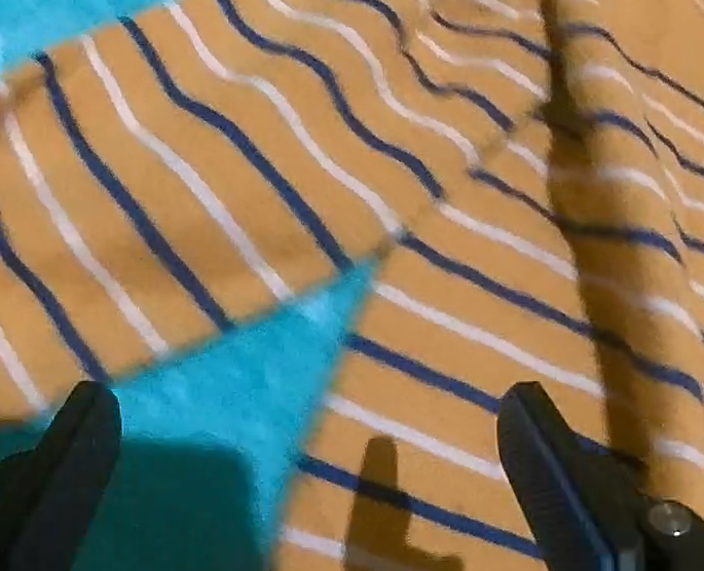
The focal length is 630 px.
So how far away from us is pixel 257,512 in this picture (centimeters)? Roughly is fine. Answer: ~17 cm.
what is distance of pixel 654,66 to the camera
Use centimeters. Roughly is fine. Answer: ~27 cm.
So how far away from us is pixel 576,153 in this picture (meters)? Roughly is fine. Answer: ~0.22 m.
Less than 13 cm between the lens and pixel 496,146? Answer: No.
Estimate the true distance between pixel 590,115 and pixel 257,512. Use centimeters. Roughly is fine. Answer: ~17 cm.
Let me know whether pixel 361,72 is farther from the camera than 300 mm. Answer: No.
